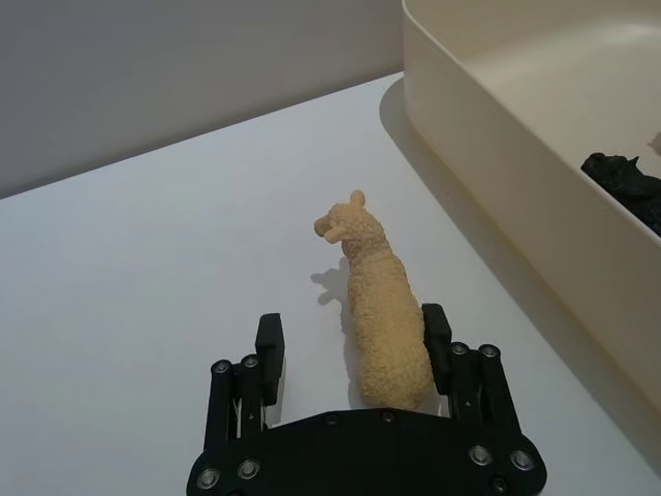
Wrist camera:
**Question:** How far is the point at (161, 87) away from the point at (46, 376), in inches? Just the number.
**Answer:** 7.0

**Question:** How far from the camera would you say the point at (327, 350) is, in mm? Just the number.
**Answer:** 193

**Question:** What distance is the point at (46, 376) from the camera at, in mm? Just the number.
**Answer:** 190

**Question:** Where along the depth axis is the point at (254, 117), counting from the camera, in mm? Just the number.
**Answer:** 296

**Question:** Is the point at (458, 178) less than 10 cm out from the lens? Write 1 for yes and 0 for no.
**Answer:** 0

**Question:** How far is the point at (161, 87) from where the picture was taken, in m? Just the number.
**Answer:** 0.255

